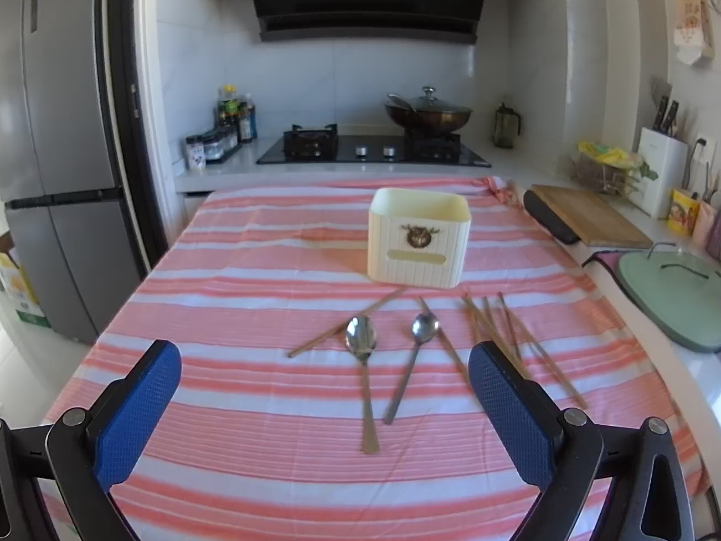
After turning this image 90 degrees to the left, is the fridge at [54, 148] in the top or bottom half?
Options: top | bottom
bottom
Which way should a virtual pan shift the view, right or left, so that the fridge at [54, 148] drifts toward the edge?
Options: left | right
right
